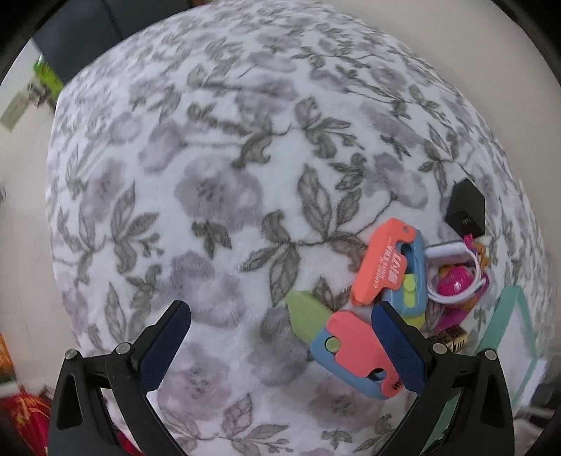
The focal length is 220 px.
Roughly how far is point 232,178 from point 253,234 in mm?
51

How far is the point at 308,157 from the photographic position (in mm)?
172

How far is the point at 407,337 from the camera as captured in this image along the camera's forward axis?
0.233ft

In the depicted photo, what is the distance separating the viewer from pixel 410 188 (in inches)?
6.81

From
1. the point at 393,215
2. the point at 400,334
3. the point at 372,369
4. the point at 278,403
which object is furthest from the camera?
the point at 393,215

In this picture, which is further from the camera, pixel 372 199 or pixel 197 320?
pixel 372 199

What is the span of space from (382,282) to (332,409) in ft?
0.373

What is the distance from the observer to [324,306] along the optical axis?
0.138 metres

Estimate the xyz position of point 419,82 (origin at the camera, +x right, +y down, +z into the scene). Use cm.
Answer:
(22.2, -25.1, 21.5)

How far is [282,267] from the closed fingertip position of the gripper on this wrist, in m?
0.028

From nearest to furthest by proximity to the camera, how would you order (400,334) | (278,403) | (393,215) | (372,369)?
(400,334) < (372,369) < (278,403) < (393,215)

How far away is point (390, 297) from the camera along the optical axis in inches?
5.18

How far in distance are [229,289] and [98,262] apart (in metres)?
0.133

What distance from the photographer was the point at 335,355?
0.120 meters

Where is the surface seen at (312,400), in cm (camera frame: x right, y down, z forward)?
(2.6, 12.6, 13.5)

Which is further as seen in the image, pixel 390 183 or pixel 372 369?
pixel 390 183

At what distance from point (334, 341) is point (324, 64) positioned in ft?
0.994

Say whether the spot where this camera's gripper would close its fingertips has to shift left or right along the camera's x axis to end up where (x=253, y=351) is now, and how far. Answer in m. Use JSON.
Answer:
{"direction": "left", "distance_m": 0.019}

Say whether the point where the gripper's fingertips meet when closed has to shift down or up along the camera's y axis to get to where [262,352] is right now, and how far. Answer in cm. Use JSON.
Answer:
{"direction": "down", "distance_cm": 4.6}

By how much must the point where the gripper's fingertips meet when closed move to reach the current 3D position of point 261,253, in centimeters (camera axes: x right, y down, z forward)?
(-1.3, -2.6, 2.5)

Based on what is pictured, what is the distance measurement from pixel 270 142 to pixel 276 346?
0.540 feet

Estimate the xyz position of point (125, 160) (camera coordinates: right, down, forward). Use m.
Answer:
(-0.157, -0.082, 0.167)

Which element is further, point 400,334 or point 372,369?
point 372,369

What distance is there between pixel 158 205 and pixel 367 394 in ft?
0.701

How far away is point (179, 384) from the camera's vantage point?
0.431 ft

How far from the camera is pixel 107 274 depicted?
146mm

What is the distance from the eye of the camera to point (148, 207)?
0.158m
